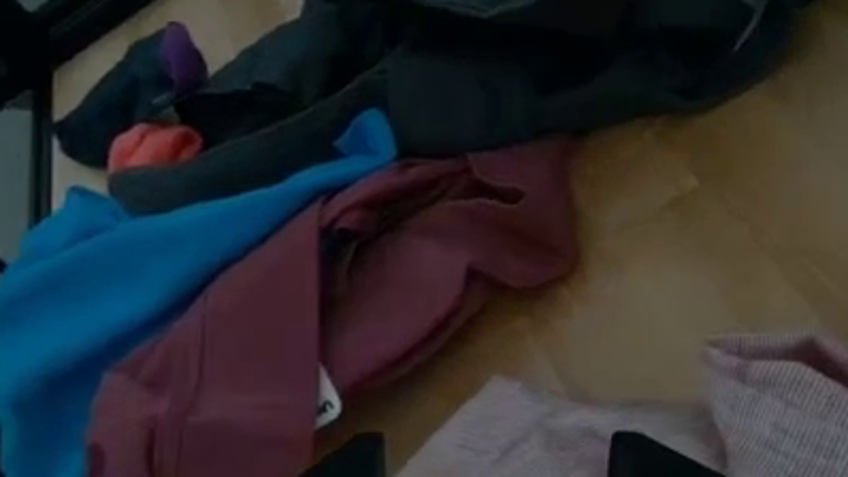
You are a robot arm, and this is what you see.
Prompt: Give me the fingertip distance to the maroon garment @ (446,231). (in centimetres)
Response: 17.3 centimetres, roughly.

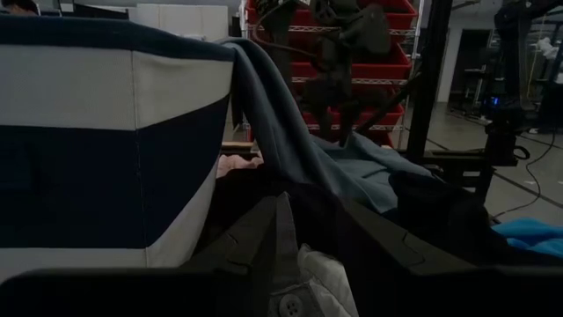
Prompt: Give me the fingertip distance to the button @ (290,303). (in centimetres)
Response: 10.2 centimetres, roughly.

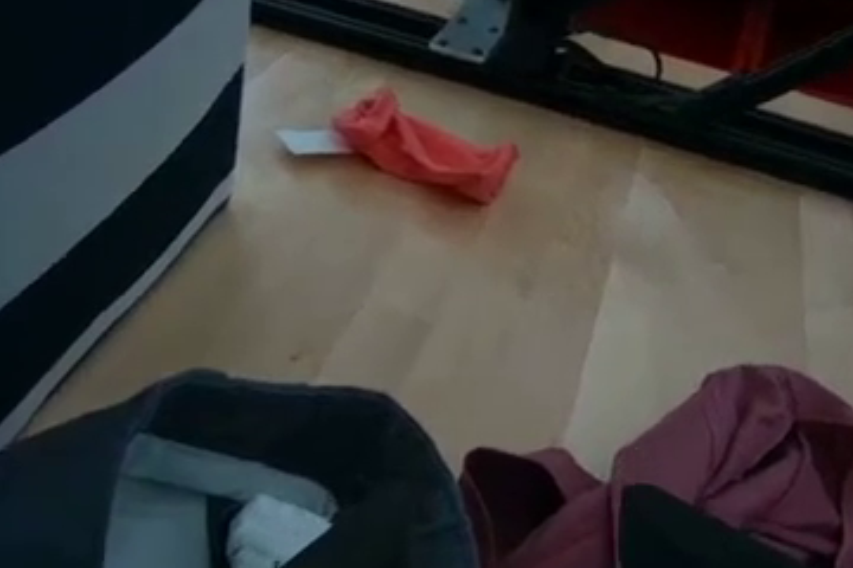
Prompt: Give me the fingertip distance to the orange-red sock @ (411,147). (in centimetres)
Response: 45.0 centimetres, roughly.

